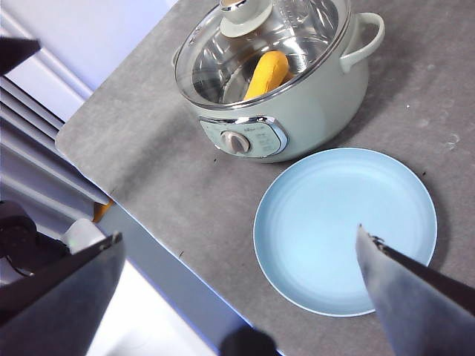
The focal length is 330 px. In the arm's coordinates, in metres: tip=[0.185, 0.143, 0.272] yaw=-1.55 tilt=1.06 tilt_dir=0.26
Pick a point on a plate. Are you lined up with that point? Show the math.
Plate: pixel (338, 189)
Spot straight below the gripper: (343, 354)
Error right in the picture ≈ 0.028 m
Error up in the picture ≈ 0.179 m
Picture right, in the arm's axes = (cos(yaw), sin(yaw)) = (cos(-1.55), sin(-1.55)) = (0.021, -1.000)
Picture up, in the arm's axes = (-sin(yaw), cos(yaw)) = (1.000, 0.021)
Move = error right * picture right + error up * picture up = 0.028 * (0.021, -1.000) + 0.179 * (1.000, 0.021) = (0.180, -0.024) m
Goal = tip + move = (0.185, 0.143) + (0.180, -0.024) = (0.365, 0.119) m
Distance to move = sqrt(0.180^2 + (-0.024)^2) = 0.182 m
Lined up (within 0.02 m)? 0.182 >= 0.02, so no
